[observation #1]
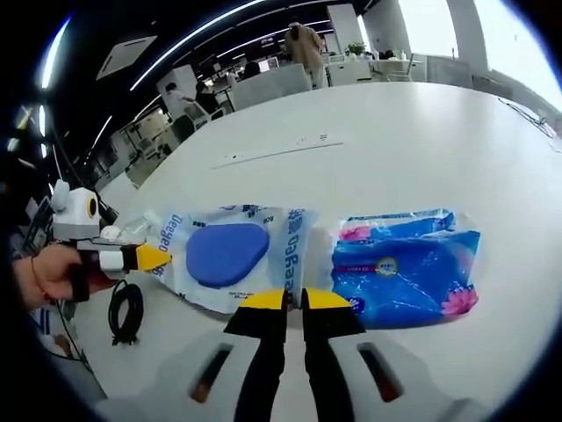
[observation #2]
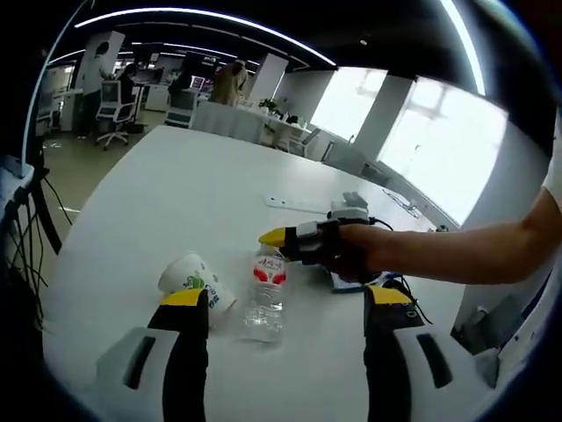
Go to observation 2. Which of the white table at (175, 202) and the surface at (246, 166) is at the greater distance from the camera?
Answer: The more distant is the surface at (246, 166).
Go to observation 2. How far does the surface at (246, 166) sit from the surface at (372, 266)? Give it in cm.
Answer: Straight line: 55.9 cm.
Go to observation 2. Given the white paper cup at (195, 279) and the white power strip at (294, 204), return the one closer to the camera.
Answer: The white paper cup, I think.
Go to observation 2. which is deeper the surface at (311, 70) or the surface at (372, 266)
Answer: The surface at (311, 70), it's more distant.
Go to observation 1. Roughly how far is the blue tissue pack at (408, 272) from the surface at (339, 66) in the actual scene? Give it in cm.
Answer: Roughly 300.2 cm in a straight line.
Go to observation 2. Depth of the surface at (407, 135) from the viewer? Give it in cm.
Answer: It's about 223.1 cm away.
